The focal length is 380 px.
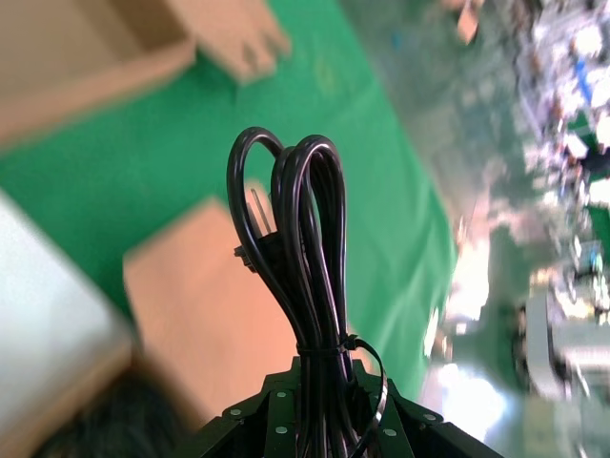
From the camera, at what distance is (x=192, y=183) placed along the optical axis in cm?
34.9

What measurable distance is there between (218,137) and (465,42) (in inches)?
183.43

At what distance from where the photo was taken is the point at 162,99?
1.138 feet

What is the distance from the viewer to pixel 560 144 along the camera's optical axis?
207.48 inches

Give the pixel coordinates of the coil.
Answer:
(308, 239)

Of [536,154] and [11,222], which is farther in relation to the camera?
[536,154]

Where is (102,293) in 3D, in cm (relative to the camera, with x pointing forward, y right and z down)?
(27.2, -15.0, 4.5)

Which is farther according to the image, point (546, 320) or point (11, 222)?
point (546, 320)

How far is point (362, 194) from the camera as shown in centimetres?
55.4

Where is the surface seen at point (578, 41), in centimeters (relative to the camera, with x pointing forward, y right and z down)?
(511.9, 375.6, -263.0)

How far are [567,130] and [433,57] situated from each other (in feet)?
10.63

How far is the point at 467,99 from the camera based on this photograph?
12.568 feet

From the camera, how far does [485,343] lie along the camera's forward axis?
2909 millimetres

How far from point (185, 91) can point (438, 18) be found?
414.4 cm

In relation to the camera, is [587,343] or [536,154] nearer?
[587,343]

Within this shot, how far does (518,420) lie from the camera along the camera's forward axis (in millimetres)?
3014

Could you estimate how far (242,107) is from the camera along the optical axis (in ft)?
1.38

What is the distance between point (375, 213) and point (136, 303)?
1.311 ft
